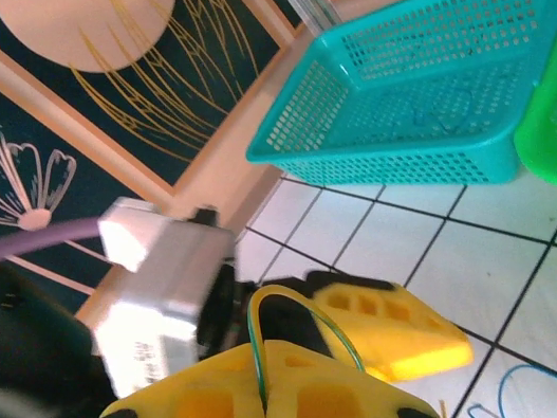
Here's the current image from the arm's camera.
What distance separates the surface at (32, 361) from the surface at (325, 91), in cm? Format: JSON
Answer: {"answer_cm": 58.9}
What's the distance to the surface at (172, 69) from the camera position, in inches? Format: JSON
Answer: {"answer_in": 25.0}
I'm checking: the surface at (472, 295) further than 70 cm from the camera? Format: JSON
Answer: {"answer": false}
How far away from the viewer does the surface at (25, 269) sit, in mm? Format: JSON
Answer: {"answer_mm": 574}
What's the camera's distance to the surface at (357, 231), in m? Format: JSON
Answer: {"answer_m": 0.516}
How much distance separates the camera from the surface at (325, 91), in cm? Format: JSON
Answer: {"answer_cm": 66.3}
